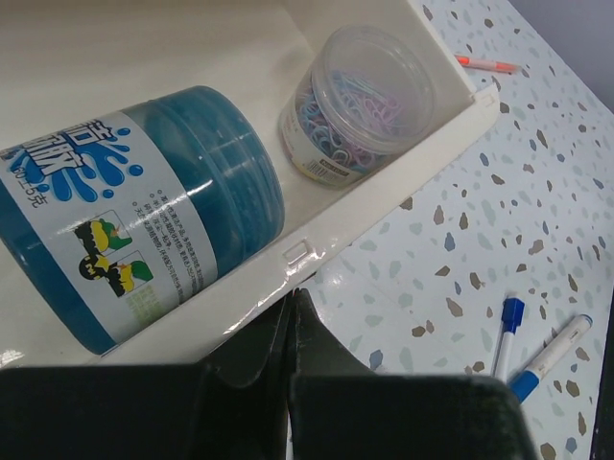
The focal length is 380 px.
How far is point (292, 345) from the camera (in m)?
0.088
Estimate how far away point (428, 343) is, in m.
0.299
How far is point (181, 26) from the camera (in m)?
0.196
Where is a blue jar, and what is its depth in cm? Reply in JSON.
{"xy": [130, 206], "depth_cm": 9.4}
